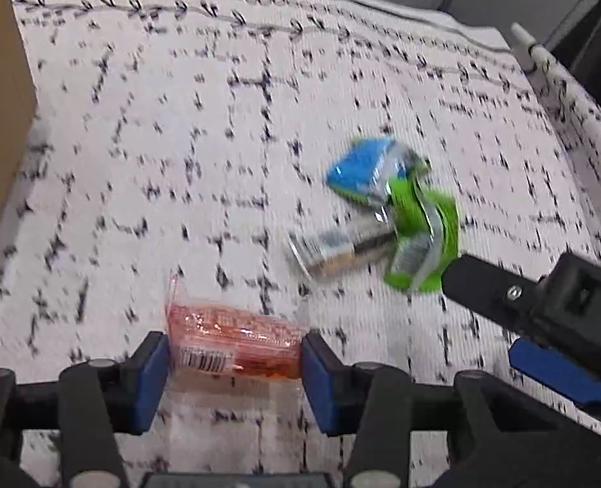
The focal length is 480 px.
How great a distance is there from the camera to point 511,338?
0.800ft

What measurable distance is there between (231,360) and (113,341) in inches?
2.71

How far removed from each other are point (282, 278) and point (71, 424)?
0.16 metres

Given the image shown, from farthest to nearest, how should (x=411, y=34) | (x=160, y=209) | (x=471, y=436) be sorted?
1. (x=411, y=34)
2. (x=160, y=209)
3. (x=471, y=436)

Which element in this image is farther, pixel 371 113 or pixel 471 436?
pixel 371 113

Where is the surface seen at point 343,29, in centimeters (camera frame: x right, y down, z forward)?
(3.5, -15.5, 32.2)

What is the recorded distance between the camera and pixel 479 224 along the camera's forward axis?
0.27 m

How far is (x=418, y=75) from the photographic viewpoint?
1.090 feet

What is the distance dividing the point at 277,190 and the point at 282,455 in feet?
0.43

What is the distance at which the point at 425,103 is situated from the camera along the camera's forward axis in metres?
0.32

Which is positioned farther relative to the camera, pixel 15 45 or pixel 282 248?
pixel 282 248

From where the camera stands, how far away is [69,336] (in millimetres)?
180

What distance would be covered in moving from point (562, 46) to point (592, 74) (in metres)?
0.18

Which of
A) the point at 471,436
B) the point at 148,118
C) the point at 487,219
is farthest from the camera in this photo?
the point at 487,219

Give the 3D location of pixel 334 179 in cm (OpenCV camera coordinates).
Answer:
(1.8, -3.4, 25.4)

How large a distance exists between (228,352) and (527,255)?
0.704 feet

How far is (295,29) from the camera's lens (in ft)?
1.02

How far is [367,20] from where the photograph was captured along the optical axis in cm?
34.4

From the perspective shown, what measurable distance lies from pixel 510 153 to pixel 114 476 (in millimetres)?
335

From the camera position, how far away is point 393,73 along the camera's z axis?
1.030 ft

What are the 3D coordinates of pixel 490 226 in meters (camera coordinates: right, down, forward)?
(0.117, -0.010, 0.276)

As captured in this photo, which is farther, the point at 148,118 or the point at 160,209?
the point at 148,118

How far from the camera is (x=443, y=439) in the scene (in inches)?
8.49
